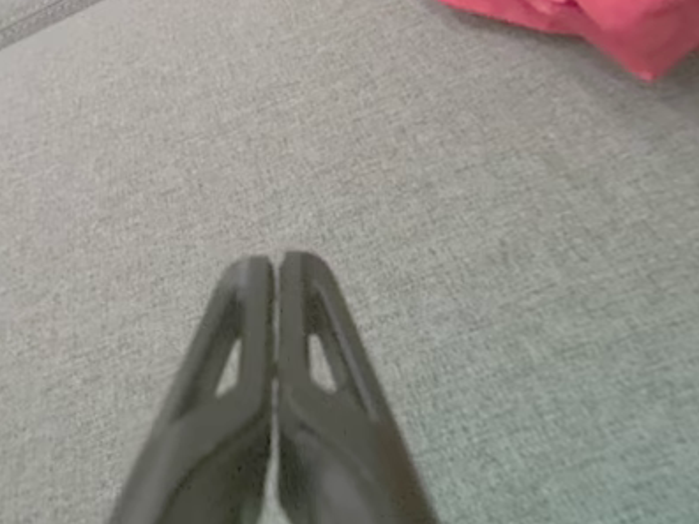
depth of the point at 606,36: 21 cm
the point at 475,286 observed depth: 19 cm
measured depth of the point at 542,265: 19 cm
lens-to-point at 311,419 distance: 8 cm
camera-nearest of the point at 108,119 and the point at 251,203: The point at 251,203
